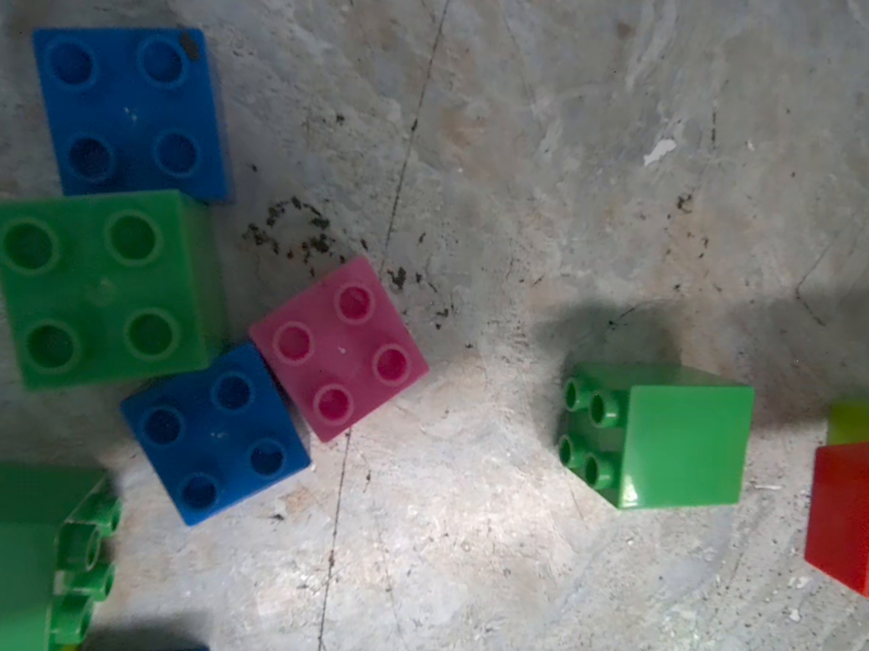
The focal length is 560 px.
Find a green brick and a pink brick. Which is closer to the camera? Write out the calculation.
Green brick: at (105, 262), depth ≈ 10.2 cm
Pink brick: at (339, 349), depth ≈ 13.7 cm
Comparison: 10.2 < 13.7
Closer: green brick
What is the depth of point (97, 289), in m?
0.10
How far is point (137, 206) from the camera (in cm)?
10.1
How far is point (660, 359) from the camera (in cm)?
18.4
